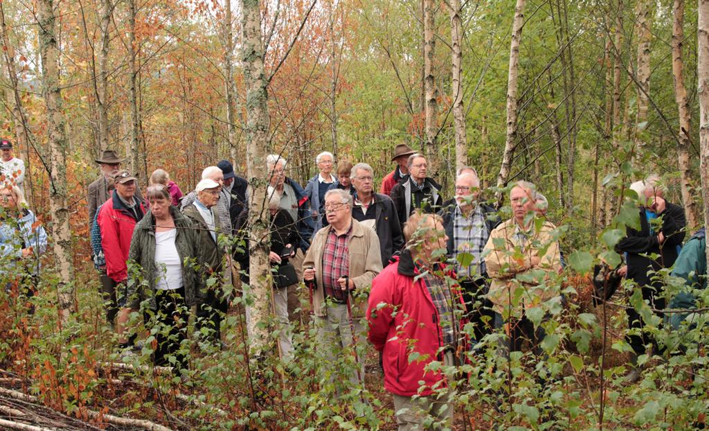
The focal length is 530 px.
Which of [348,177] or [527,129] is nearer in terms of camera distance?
[348,177]

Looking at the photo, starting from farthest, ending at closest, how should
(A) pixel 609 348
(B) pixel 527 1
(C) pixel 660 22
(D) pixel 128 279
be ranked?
(C) pixel 660 22
(B) pixel 527 1
(A) pixel 609 348
(D) pixel 128 279

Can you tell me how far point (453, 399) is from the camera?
2648 millimetres

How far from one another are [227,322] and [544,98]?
8940mm

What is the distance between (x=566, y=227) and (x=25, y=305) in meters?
5.64

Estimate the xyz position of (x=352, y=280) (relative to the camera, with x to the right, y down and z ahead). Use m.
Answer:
(-0.01, 0.53, 4.35)

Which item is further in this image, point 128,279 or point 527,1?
point 527,1

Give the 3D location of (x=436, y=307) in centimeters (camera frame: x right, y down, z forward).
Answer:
(52, 58, 337)

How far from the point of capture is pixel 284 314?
17.9 ft

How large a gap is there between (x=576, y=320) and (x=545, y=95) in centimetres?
964

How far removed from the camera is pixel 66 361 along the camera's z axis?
14.0 feet

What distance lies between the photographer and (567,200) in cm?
870

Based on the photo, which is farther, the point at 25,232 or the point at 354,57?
the point at 354,57

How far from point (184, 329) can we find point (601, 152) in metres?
14.2

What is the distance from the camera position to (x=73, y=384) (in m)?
4.07

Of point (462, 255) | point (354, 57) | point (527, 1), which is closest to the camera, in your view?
point (462, 255)

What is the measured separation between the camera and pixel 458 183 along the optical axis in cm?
482

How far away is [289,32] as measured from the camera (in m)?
13.6

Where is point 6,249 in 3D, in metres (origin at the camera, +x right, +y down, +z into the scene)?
(-4.29, 0.42, 6.59)

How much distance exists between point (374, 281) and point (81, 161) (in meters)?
11.5

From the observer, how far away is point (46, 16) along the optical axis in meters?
4.69

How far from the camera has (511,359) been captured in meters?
2.73

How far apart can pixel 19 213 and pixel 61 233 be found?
2.73 feet
